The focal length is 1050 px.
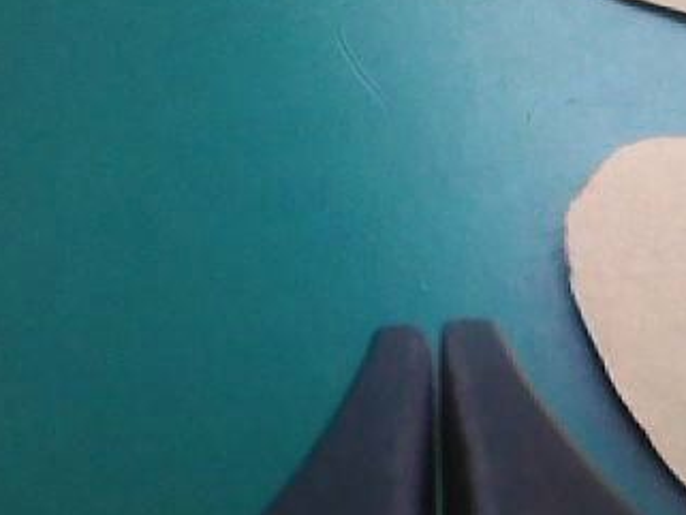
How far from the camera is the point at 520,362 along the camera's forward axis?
19.9cm

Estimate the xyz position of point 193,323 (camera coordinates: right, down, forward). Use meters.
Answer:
(-0.029, 0.013, 0.214)

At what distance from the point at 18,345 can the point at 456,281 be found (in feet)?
0.29

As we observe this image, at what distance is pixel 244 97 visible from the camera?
22.0 cm

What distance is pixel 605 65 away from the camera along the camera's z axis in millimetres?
203

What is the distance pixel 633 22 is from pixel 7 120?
13.3 centimetres

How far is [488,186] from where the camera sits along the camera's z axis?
0.20 m

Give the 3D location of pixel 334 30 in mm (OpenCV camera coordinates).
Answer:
(-2, -47, 217)

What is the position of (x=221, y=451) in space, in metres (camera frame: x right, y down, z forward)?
(-0.023, 0.036, 0.209)

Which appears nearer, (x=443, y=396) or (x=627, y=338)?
(x=443, y=396)

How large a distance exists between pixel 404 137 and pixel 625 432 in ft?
0.23

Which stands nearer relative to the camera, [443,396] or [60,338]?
[443,396]

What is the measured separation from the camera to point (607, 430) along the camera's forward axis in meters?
0.19

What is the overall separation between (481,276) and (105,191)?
0.263 ft

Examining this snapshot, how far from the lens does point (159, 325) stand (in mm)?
216

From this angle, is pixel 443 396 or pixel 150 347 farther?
pixel 150 347

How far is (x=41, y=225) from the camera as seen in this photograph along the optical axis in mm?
225

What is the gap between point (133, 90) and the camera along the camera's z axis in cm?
22.5

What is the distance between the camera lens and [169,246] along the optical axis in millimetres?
218

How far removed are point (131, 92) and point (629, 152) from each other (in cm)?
10.4

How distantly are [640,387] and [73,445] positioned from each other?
10.9cm
